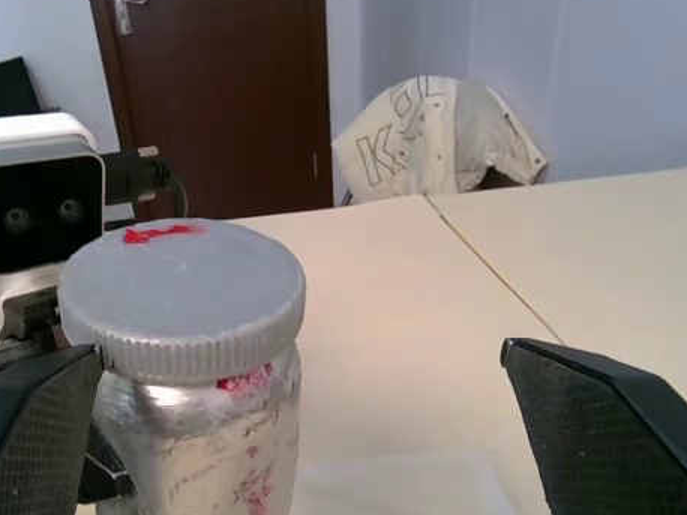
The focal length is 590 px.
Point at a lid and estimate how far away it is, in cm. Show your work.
Pixel: (185, 299)
Edge pixels: (60, 301), (303, 301)
Span in the image = 303 - 60 = 243 px
Physical span ≈ 4.8 cm
Depth = focal length * physical span / span in the image = 590 * 4.8 / 243 = 11.7 cm
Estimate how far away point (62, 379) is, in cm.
8.2
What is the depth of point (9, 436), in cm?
6.6
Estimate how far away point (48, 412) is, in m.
0.076
